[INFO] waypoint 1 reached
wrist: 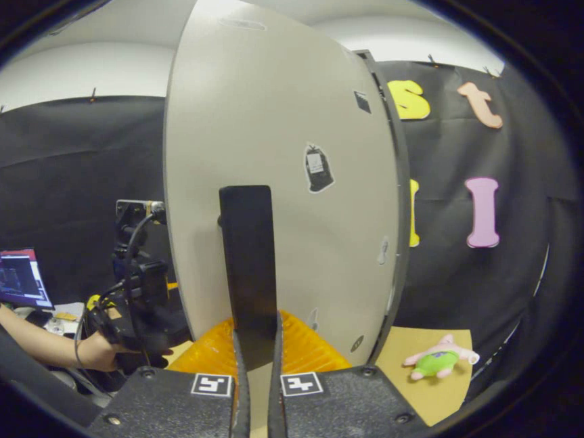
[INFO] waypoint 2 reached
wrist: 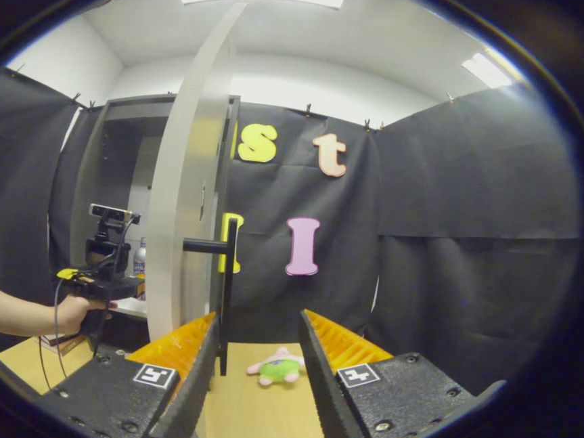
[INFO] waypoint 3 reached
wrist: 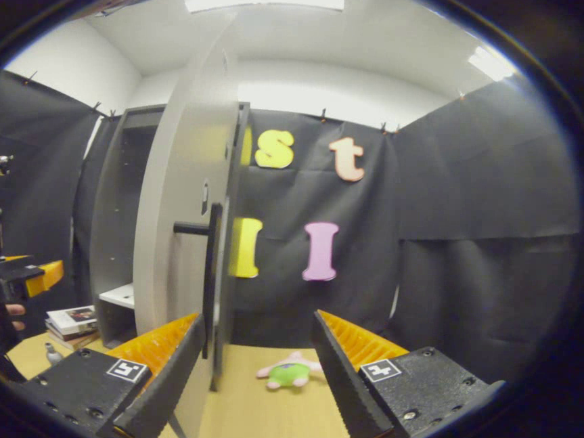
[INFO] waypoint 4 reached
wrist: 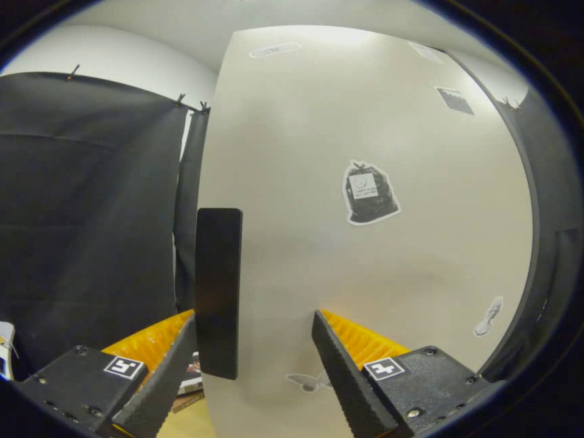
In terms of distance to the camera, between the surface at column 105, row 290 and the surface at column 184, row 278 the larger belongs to the surface at column 184, row 278.
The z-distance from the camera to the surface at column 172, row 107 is 771 mm.
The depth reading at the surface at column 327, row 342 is 111 mm.
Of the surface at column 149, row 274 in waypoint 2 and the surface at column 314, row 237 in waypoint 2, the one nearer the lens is the surface at column 149, row 274 in waypoint 2.
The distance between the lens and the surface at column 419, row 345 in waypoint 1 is 552 mm.
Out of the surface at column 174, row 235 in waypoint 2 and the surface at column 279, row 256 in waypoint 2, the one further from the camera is the surface at column 279, row 256 in waypoint 2.
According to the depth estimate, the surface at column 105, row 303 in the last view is 483 mm from the camera.
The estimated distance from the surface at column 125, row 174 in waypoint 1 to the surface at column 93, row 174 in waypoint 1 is 170 mm.
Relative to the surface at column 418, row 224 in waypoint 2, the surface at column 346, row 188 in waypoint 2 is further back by 154 mm.
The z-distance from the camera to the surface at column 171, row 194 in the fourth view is 711 mm.
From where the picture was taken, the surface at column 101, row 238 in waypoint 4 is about 545 mm away.
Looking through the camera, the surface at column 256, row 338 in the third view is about 887 mm away.
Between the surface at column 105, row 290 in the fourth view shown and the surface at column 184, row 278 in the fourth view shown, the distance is 307 mm.
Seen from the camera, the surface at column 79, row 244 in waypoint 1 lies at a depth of 663 mm.
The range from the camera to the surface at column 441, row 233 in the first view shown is 702 mm.
